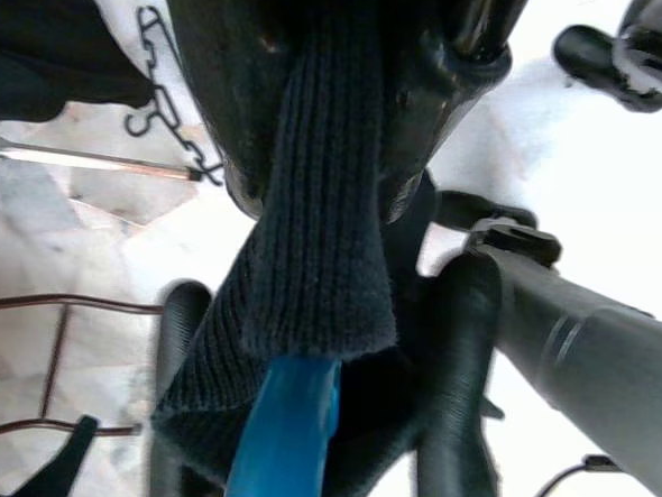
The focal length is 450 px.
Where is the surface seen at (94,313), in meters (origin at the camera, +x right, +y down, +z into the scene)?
(-0.553, 0.152, 1.030)

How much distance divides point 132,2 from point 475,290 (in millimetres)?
936

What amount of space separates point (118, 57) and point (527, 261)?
729 millimetres

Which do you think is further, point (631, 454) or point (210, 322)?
point (631, 454)

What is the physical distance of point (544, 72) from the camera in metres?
0.683

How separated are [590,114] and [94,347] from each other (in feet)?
3.699

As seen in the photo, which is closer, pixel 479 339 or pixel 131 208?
pixel 479 339

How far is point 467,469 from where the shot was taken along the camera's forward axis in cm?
9.9

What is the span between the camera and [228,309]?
0.069 meters

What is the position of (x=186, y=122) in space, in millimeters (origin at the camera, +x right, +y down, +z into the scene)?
(-277, -242, 856)

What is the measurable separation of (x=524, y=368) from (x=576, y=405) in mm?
48

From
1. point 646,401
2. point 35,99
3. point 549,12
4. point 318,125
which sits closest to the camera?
point 318,125

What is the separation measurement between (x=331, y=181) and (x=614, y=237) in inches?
32.88

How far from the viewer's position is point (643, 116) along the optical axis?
67.9 cm

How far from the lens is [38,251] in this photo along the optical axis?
1.005 meters

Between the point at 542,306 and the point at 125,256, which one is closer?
the point at 542,306

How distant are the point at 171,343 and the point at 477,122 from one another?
705mm

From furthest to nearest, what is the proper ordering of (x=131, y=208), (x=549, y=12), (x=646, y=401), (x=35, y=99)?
(x=131, y=208) > (x=549, y=12) > (x=35, y=99) > (x=646, y=401)

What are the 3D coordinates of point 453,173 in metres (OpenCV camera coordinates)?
(0.206, -0.126, 0.753)

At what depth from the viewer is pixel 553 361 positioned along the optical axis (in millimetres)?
258

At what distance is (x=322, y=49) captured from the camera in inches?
2.13

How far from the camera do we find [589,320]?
0.247 m

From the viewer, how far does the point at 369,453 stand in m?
0.096
